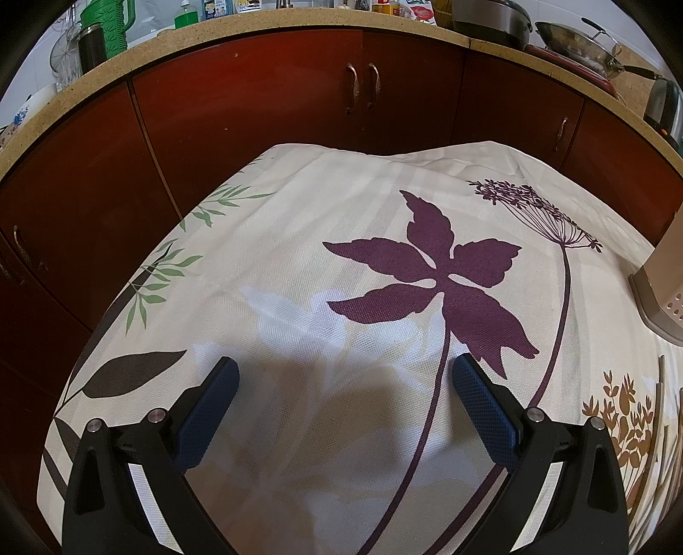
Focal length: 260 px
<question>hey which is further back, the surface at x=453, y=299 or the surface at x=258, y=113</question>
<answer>surface at x=258, y=113</answer>
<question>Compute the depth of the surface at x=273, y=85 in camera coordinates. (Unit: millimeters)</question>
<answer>315</answer>
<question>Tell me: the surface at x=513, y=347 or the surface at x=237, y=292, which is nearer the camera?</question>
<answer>surface at x=513, y=347</answer>
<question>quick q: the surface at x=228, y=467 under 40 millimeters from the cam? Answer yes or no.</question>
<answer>no</answer>
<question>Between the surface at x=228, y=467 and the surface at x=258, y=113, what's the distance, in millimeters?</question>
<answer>438</answer>
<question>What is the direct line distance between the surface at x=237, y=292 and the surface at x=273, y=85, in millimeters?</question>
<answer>367</answer>
